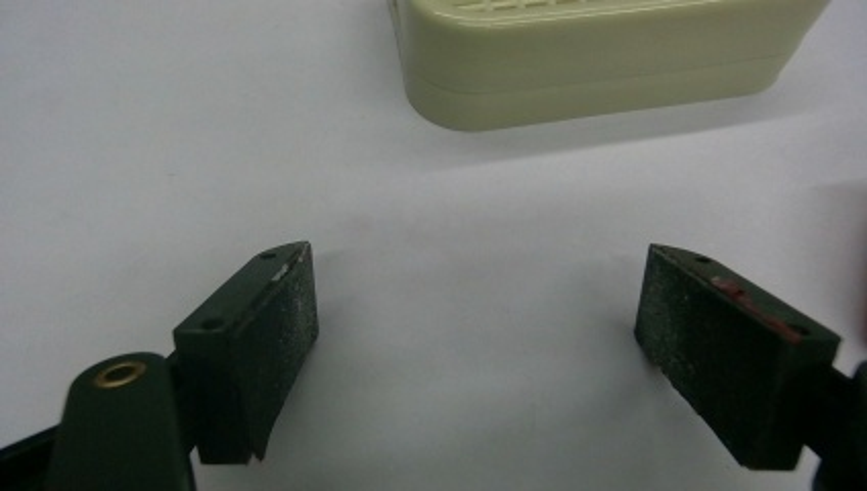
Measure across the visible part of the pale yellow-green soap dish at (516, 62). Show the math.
Physical size ≈ 11.3 cm
Opposite edges: (403, 65), (782, 65)
Size in pixels = 782 - 403 = 379 px
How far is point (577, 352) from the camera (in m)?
0.101
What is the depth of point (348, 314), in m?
0.106
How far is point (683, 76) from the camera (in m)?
0.128
